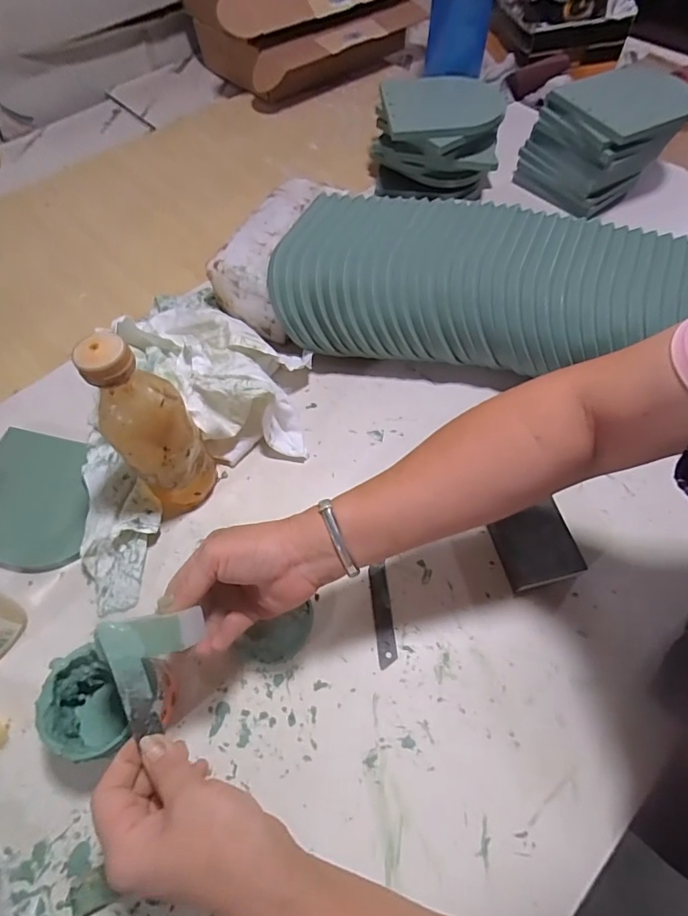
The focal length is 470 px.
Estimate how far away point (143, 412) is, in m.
0.393
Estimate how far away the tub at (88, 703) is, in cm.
37.9
